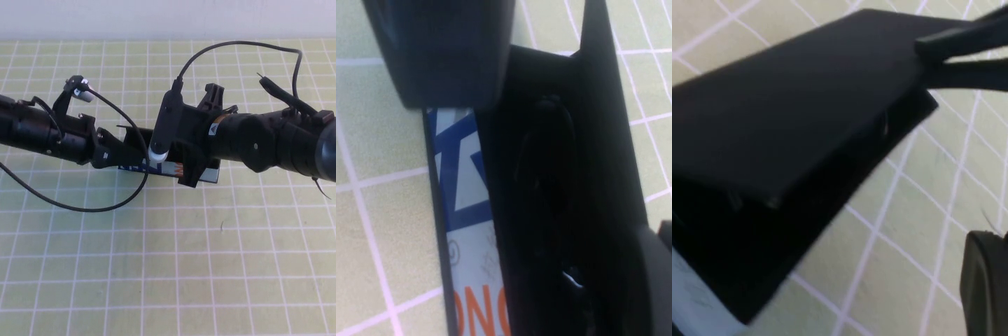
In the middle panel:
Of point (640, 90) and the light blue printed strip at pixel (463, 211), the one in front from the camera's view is the light blue printed strip at pixel (463, 211).
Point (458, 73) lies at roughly 8 centimeters from the camera.
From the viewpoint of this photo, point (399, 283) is 15 centimeters away.
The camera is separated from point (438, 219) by 17 centimeters.
